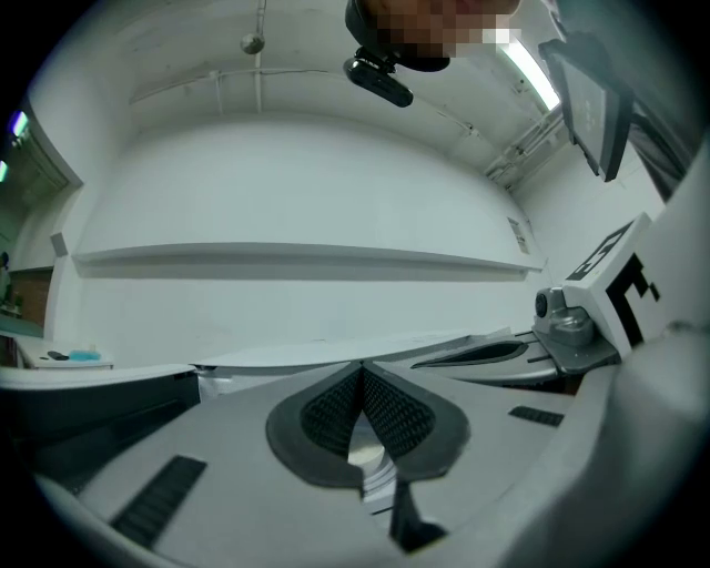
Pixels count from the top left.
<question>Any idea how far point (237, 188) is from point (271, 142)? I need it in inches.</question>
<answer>About 20 in, straight-line.</answer>
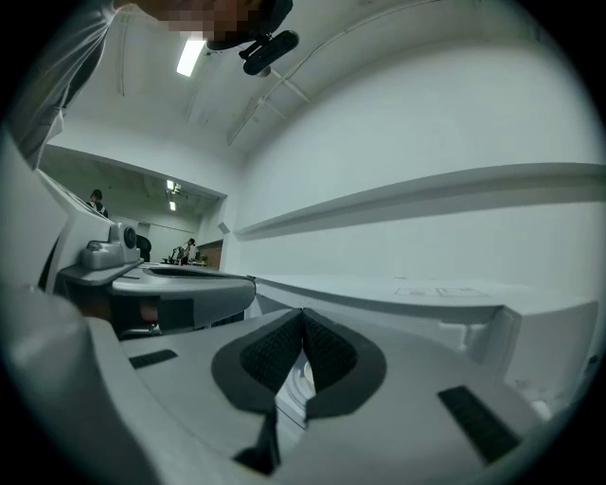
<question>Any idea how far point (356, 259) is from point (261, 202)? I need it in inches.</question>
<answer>About 47 in, straight-line.</answer>
